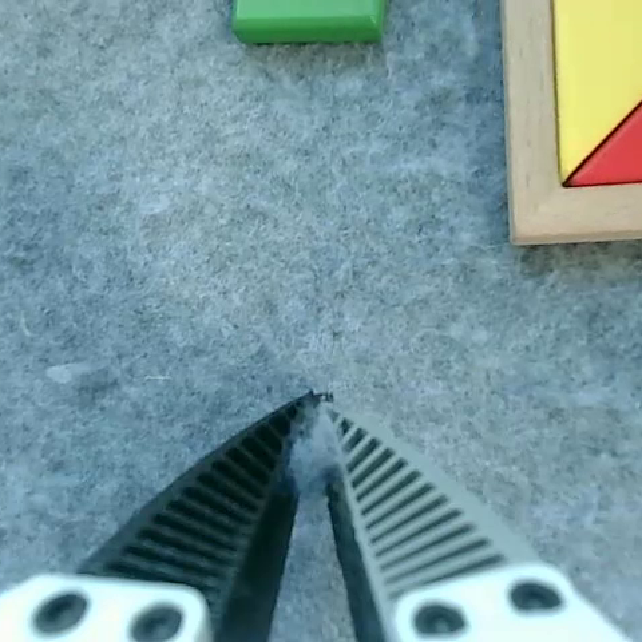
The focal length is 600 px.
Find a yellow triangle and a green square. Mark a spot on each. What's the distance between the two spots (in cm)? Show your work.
Yellow triangle: at (619, 47), depth: about 12.4 cm
Green square: at (260, 20), depth: about 14.1 cm
Gap across the image: about 7.7 cm
Depth gap = 14.1 - 12.4 = 1.7 cm
Straight-line distance = sqrt(gap across the image^2 + depth gap^2) = sqrt(7.7^2 + 1.7^2) = 7.9 cm
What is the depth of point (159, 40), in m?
0.15
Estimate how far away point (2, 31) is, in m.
0.17
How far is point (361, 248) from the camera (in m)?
0.14
